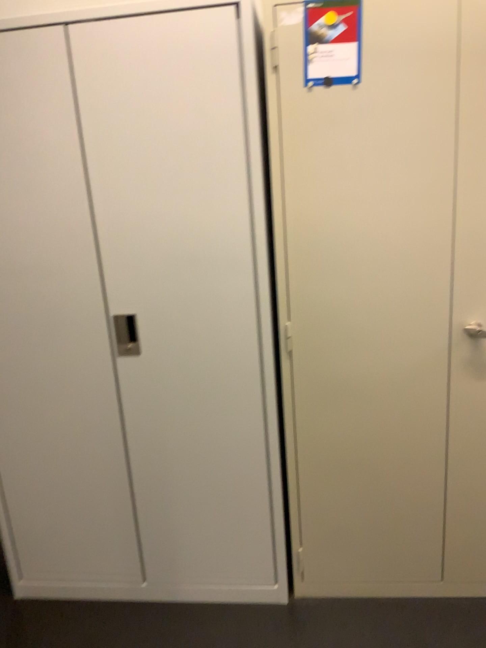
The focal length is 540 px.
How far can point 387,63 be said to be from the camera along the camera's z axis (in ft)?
4.67

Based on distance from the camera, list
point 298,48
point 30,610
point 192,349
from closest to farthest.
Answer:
point 298,48
point 192,349
point 30,610

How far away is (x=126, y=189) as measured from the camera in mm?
1542

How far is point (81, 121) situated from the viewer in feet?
4.93

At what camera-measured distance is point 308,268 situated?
5.17 ft

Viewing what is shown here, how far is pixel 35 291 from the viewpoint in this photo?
1667 millimetres

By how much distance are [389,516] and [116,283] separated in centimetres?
116

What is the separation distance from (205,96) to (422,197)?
2.16ft

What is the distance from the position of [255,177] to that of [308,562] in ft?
4.21

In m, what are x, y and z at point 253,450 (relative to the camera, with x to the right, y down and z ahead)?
(0.04, 0.43, 1.74)

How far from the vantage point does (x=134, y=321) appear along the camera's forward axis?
1.65 metres

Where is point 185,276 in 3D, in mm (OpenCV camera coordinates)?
(-168, -120, 1591)

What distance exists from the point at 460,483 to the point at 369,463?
0.30 m

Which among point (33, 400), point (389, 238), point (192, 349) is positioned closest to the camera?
point (389, 238)

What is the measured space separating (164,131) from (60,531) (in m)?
1.39

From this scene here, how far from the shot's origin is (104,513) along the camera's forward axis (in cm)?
186

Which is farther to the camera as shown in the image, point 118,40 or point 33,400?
point 33,400

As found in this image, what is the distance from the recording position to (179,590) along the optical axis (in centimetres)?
188

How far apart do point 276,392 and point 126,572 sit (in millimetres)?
840

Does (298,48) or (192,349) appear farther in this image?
(192,349)

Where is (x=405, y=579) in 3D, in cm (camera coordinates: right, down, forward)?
(55, 89, 183)

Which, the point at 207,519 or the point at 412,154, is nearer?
the point at 412,154

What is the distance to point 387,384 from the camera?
1663 mm
